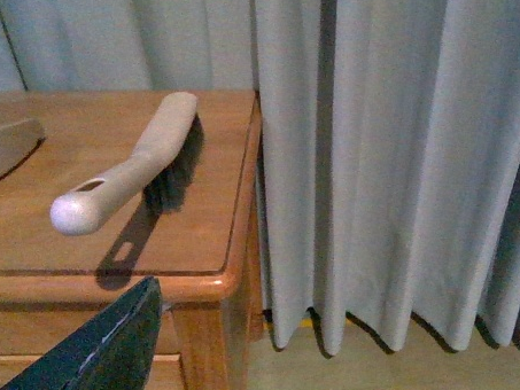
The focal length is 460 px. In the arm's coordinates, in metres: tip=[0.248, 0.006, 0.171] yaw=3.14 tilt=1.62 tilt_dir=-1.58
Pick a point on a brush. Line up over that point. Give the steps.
Brush: at (160, 164)
Where the gripper would land: below the picture
Gap right in the picture ≈ -0.125 m
Gap up in the picture ≈ 0.254 m
Picture right, in the arm's axes = (cos(yaw), sin(yaw)) = (cos(3.14), sin(3.14)) = (-1.000, 0.002)
Picture up, in the arm's axes = (-sin(yaw), cos(yaw)) = (-0.002, -1.000)
Move = gap right × picture right + gap up × picture up = -0.125 × (-1.000, 0.002) + 0.254 × (-0.002, -1.000) = (0.124, -0.254) m
New position = tip + move = (0.248, 0.006) + (0.124, -0.254) = (0.372, -0.248) m
Length of the move = √(0.124² + (-0.254)²) = 0.283 m
Lined up before moving (within 0.02 m)? 0.283 ≥ 0.02, so no
